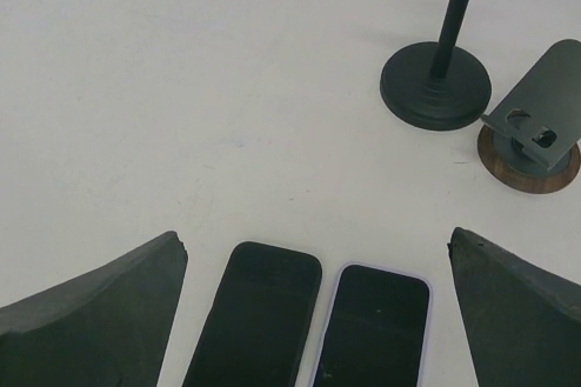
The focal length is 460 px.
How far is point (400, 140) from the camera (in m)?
0.441
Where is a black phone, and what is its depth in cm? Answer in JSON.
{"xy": [247, 346], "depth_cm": 33.4}
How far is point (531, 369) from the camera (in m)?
0.092
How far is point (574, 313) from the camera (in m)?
0.080
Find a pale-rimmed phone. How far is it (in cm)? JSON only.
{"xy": [365, 361], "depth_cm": 32.3}
